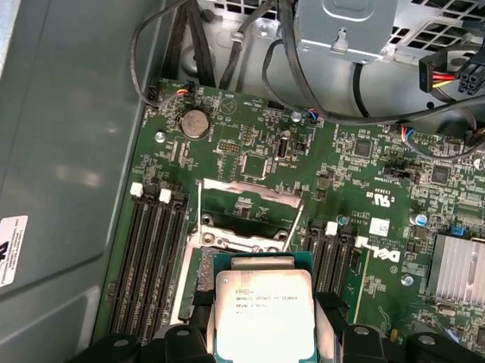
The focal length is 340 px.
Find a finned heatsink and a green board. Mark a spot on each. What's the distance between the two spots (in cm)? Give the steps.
Finned heatsink: pixel (467, 273), depth ≈ 22.8 cm
Green board: pixel (331, 166), depth ≈ 24.7 cm
Offset in the image plane ≈ 11.4 cm
Depth offset = 24.7 − 22.8 = 1.9 cm
Straight-line distance = √(offset in the image plane² + depth offset²) = √(11.4² + 1.9²) = 11.6 cm
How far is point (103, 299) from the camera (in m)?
0.244
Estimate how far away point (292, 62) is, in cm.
18.7
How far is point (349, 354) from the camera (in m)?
0.089
